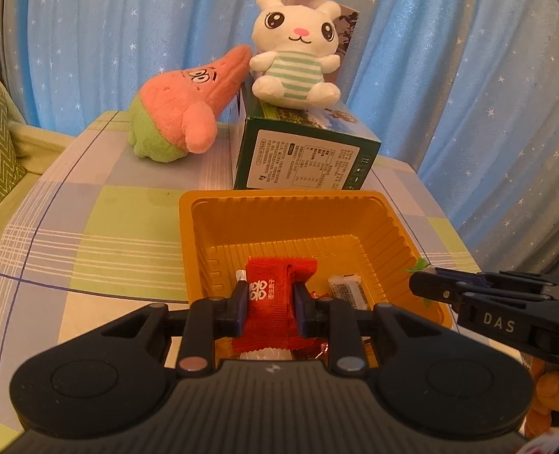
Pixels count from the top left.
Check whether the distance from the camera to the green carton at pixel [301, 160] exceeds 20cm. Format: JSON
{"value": true}
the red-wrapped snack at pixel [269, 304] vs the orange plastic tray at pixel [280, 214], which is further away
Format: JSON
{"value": "orange plastic tray"}
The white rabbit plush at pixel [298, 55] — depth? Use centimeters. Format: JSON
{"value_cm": 29.8}
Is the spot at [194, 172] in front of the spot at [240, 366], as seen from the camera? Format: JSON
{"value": false}
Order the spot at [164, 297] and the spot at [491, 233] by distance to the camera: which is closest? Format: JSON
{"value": "spot at [164, 297]"}
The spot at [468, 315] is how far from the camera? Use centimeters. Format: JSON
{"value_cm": 11.9}
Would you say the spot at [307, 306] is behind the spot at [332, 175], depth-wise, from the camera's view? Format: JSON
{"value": false}
